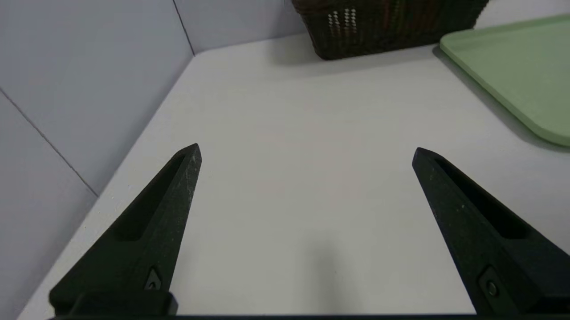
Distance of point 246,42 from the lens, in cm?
60.7 centimeters
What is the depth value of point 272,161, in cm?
29.6 centimeters
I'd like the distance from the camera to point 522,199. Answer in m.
0.210 meters
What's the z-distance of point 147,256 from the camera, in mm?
70 millimeters
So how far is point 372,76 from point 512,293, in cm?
36.6 centimeters
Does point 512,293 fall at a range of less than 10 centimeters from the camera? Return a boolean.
true
